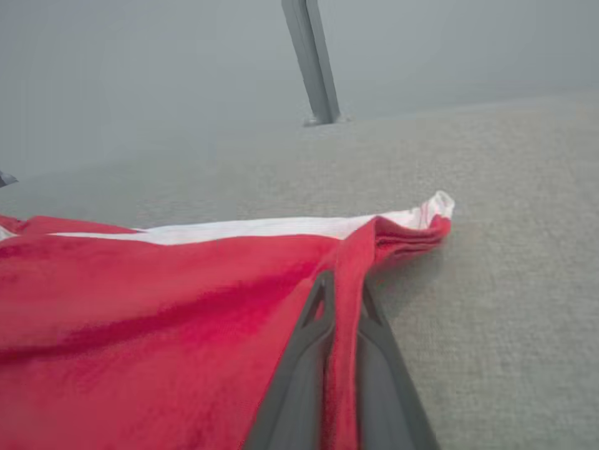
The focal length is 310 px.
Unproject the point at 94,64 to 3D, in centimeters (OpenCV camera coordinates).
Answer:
(-40.7, -32.0, 68.0)

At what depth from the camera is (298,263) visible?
153mm

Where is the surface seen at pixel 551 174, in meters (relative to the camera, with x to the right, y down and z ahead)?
(0.157, -0.032, 0.177)

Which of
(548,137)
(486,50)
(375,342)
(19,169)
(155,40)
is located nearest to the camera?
(375,342)

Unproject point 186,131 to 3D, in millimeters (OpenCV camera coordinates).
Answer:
(-251, -209, 747)

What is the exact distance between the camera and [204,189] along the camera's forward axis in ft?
0.910

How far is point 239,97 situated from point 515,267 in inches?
24.82

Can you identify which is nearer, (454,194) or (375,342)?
(375,342)

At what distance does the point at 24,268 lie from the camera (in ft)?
0.666

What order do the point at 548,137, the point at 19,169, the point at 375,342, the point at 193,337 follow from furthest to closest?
the point at 19,169 → the point at 548,137 → the point at 193,337 → the point at 375,342

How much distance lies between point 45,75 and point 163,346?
0.836m

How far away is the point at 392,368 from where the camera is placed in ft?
0.205

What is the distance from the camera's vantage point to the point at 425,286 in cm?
14.5

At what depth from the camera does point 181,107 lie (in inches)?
27.74

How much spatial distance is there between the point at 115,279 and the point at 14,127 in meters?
0.946

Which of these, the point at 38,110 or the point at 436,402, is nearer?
the point at 436,402

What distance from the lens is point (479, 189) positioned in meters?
0.183

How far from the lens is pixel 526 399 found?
0.100 metres

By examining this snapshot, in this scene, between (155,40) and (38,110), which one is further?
(38,110)

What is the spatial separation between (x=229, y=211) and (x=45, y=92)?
2.551 ft

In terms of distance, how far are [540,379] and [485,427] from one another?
1.15 inches

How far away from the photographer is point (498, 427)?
0.319ft

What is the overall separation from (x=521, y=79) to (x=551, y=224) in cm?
47.5
